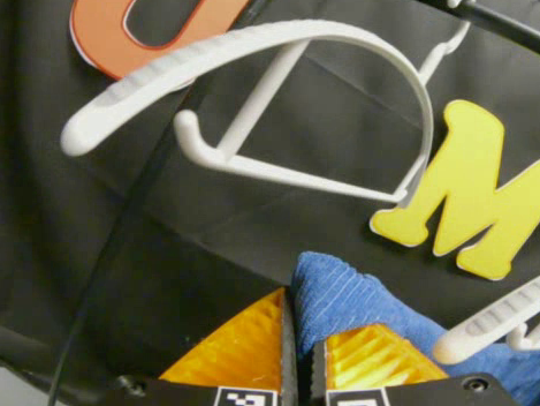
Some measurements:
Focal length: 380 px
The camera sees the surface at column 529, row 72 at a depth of 0.469 m.
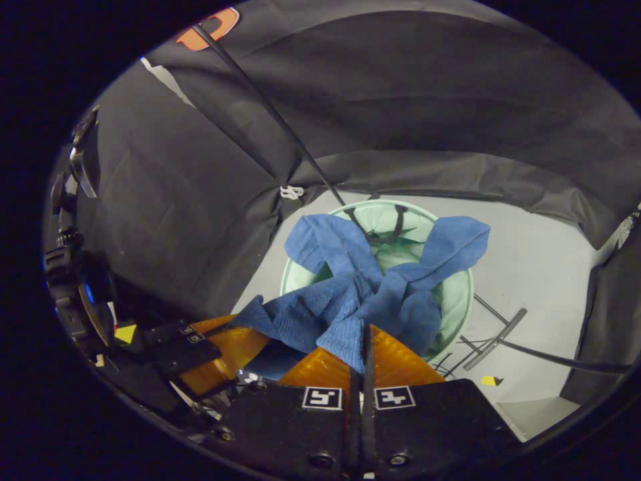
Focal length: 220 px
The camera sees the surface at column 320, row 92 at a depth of 0.517 m.
